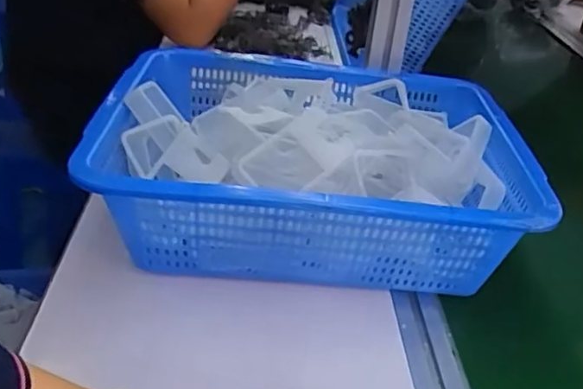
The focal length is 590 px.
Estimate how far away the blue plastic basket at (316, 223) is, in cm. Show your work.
Edges: (69, 161), (559, 201)
Actual span ≈ 49.4 cm
Span in pixels = √((559 - 69)² + (201 - 161)²) = 492 px
Depth = focal length · actual span / span in pixels = 590 · 49.4 / 492 = 59.2 cm
